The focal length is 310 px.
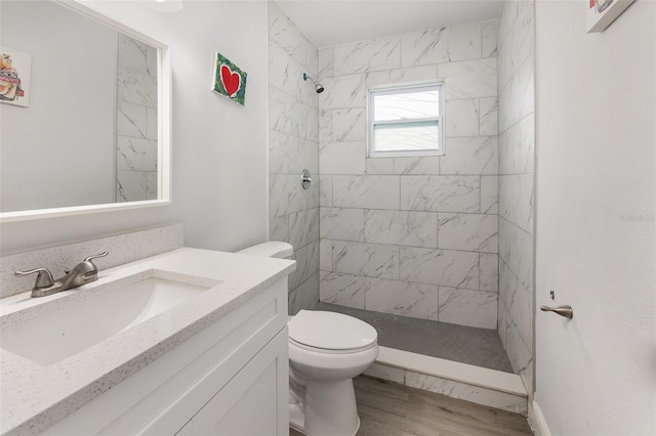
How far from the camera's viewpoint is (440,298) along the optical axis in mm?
2660

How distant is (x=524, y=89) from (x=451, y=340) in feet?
5.83

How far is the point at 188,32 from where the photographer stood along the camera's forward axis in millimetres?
1423

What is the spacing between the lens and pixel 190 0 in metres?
1.43

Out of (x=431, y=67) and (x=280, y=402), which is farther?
(x=431, y=67)

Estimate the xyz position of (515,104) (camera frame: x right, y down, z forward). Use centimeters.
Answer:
(116, -70, 191)

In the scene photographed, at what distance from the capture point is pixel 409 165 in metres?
2.70

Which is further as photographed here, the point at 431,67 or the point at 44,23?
the point at 431,67

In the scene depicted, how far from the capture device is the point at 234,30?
5.78 feet

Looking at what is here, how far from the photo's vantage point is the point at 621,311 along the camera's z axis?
0.74 m

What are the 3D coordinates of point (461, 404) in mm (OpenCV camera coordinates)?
(771, 1078, 1773)

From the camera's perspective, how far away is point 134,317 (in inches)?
38.5

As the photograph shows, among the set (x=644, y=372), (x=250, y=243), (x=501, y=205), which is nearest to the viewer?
(x=644, y=372)

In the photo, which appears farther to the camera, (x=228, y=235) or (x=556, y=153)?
(x=228, y=235)

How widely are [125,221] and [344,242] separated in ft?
6.63

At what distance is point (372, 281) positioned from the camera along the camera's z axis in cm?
287

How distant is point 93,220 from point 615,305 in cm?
157

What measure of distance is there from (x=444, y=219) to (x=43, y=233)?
2.52 meters

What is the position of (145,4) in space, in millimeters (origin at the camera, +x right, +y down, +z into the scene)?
(-718, -838, 1207)

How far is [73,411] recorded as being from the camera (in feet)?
1.49

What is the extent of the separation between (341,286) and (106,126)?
2322 mm

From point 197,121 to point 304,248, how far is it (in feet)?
4.85

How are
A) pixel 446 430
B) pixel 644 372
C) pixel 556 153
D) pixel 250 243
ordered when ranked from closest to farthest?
pixel 644 372, pixel 556 153, pixel 446 430, pixel 250 243
